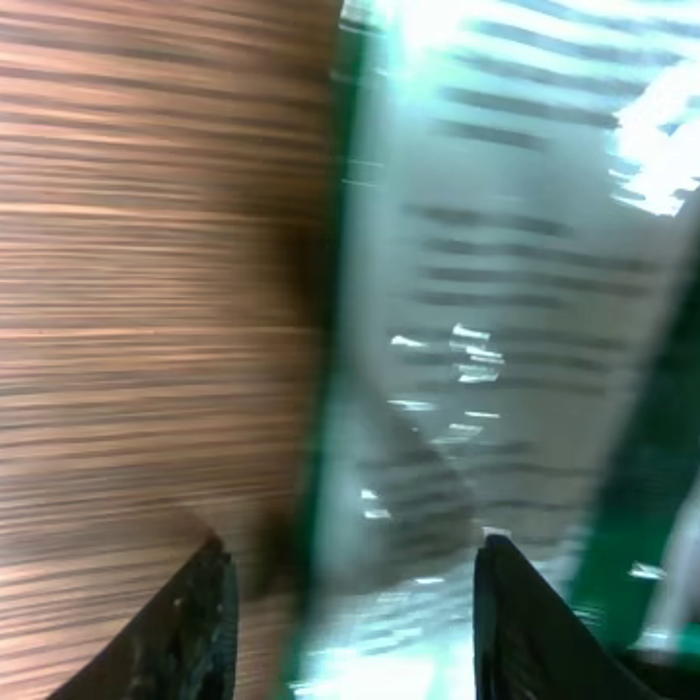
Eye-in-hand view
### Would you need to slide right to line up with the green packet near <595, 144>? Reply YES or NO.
YES

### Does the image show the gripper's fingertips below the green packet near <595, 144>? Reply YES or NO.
YES.

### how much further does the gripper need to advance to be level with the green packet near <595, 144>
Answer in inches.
Something like 0.8 inches.

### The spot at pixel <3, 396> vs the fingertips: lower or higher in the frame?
In the frame, the spot at pixel <3, 396> appears higher than the fingertips.

